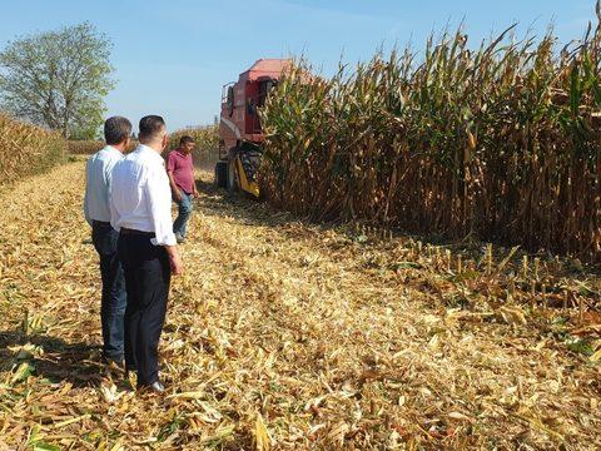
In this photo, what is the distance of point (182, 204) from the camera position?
7.51 metres

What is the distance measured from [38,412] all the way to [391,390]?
201cm

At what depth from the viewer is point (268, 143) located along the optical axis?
10712 millimetres

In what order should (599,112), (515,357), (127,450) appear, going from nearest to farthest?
(127,450) < (515,357) < (599,112)

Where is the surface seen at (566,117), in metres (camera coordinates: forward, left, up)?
(6.27, -2.86, 1.16)

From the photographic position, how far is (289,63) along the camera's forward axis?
1178cm

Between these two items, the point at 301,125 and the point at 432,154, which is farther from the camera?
the point at 301,125

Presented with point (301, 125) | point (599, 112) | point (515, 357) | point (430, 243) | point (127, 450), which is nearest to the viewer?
point (127, 450)

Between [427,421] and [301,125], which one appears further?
[301,125]

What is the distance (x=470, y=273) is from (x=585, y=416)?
2568 mm

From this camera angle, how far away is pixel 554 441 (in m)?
3.02

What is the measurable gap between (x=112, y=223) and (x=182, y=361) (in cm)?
102

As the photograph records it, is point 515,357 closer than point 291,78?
Yes

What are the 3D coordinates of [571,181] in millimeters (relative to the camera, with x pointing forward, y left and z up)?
(6226, -2890, 475)

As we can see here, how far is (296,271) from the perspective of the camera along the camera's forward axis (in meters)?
6.42

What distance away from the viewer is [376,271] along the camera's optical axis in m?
6.41

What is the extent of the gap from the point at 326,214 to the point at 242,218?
1598mm

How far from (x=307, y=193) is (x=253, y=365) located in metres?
6.38

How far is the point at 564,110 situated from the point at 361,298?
3097 mm

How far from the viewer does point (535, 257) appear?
6.38 metres

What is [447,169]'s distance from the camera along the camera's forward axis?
7.62m

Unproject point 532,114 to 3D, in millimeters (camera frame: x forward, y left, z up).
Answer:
(6575, -2621, 1252)

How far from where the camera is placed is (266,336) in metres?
4.26
